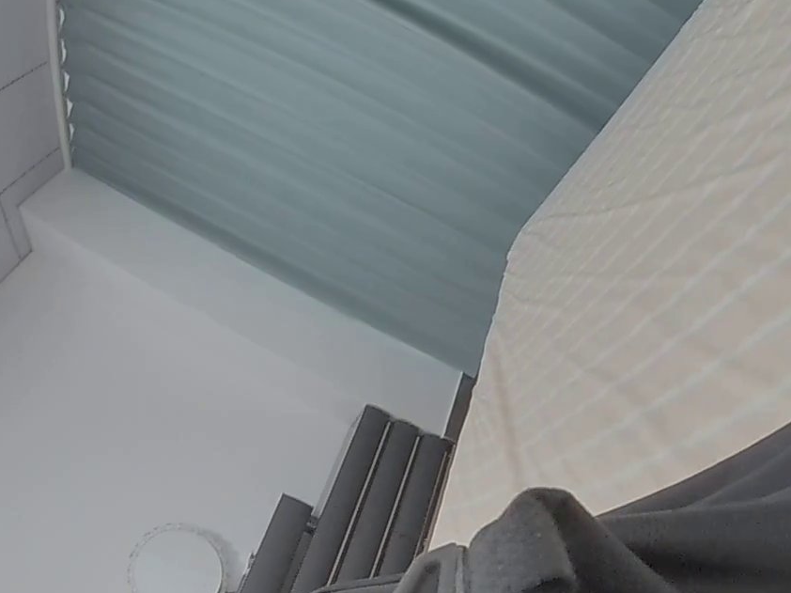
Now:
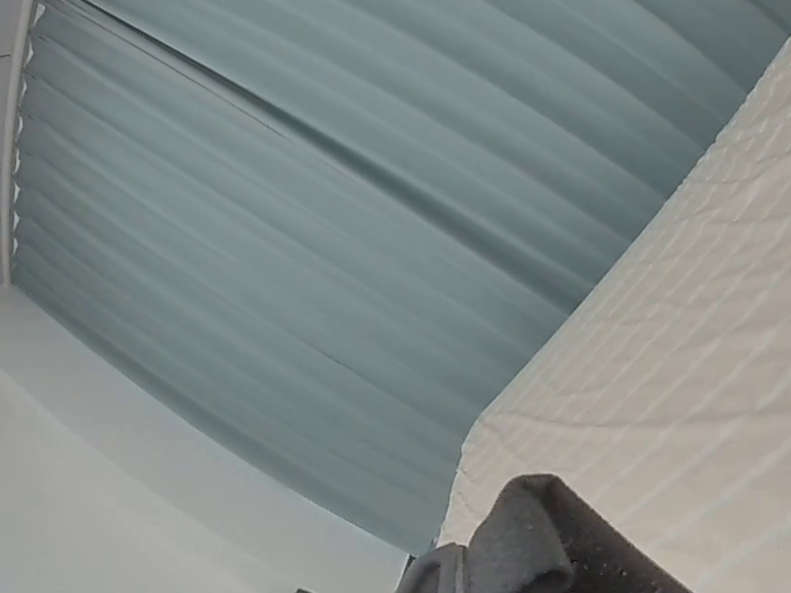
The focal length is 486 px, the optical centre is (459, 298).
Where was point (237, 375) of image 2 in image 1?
[297, 217]
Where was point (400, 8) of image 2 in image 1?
out of view
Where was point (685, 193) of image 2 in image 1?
[698, 16]
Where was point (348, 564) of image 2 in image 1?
[411, 381]
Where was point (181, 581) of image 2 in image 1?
[262, 409]
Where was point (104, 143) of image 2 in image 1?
[149, 18]
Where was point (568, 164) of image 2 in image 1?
out of view
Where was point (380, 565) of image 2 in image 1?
[438, 381]
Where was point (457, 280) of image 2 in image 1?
[496, 108]
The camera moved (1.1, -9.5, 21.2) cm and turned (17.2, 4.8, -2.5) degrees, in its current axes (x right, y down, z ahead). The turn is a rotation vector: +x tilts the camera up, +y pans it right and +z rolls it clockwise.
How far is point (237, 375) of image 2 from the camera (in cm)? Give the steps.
Match in image 1: (297, 217)
Lens distortion: too large to triangulate
Depth ≈ 214.7 cm
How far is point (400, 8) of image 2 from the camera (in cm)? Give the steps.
Match in image 1: out of view, so can't triangulate
Depth ≈ 133.1 cm
